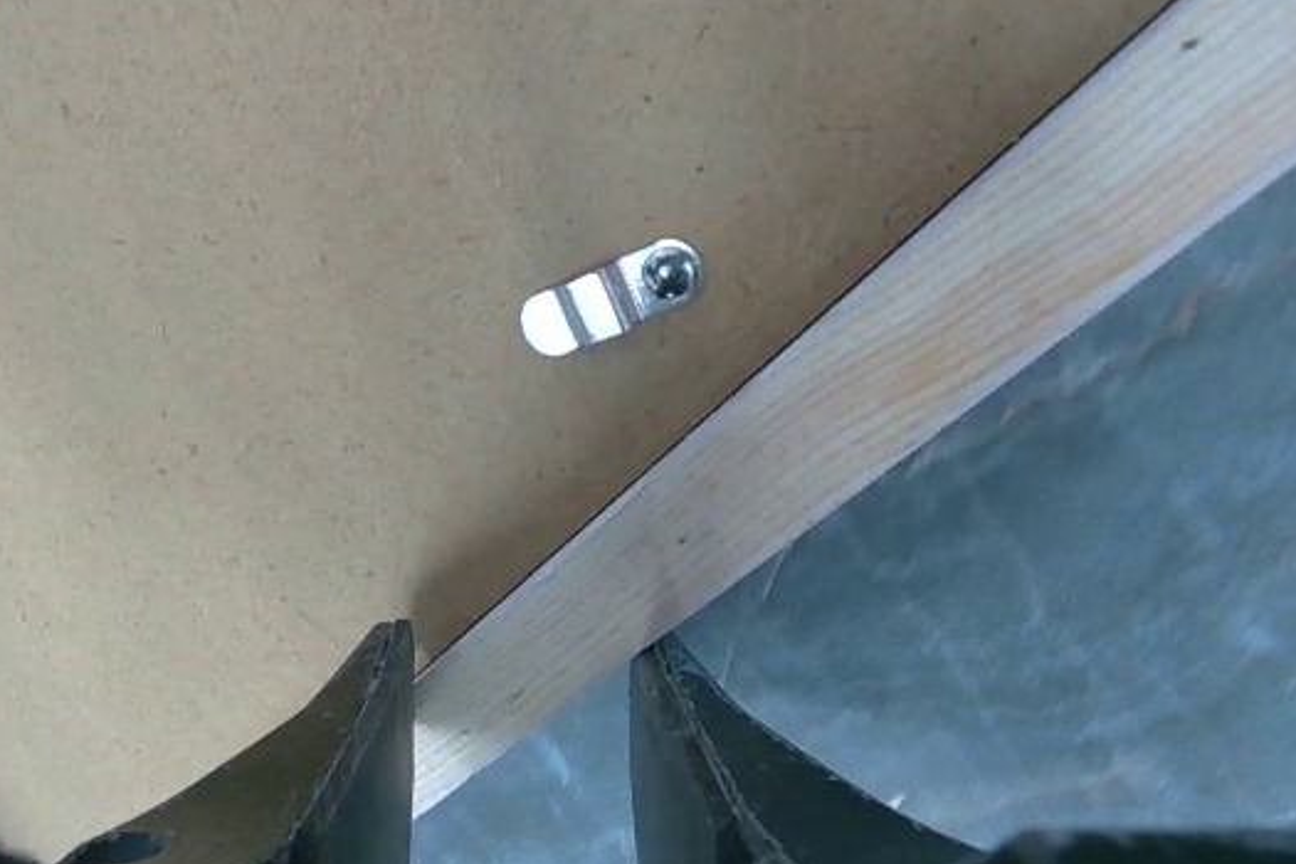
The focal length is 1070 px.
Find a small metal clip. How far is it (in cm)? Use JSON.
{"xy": [586, 312], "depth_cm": 12.6}
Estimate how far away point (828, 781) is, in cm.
9.0
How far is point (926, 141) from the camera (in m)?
0.10
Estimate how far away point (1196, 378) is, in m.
0.11
